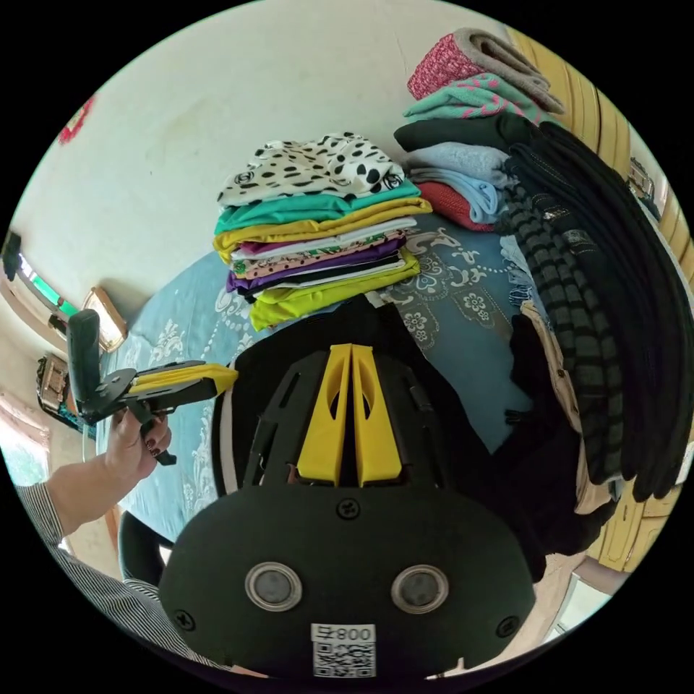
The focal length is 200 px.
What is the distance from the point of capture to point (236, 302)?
1.393 feet

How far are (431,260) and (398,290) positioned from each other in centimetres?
8.9

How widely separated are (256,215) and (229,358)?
0.269 m

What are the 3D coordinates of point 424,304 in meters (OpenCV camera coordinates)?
(0.113, -0.072, 0.287)

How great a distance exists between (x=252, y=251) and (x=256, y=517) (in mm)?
278

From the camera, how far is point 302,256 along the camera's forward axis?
253mm

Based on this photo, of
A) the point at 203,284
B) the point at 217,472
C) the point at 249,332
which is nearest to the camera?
the point at 217,472

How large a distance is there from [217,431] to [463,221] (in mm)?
499

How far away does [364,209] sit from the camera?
219 millimetres

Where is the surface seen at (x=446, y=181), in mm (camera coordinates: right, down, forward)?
(182, -320, 273)

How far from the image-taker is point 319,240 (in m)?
0.245

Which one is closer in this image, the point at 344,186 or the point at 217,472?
the point at 217,472

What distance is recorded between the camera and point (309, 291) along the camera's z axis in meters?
0.310

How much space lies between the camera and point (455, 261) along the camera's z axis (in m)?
0.302

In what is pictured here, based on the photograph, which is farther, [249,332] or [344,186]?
[249,332]

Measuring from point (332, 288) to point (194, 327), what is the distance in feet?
1.332

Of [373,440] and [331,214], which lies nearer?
[373,440]

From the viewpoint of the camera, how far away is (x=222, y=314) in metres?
0.423

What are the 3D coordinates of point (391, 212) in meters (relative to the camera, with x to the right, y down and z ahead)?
(0.055, -0.180, 0.222)

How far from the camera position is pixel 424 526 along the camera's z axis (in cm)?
3.9

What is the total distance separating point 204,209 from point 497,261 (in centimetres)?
78.0

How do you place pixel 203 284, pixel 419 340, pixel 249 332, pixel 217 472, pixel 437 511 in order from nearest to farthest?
1. pixel 437 511
2. pixel 217 472
3. pixel 419 340
4. pixel 249 332
5. pixel 203 284

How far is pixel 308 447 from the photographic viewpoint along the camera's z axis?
0.216ft
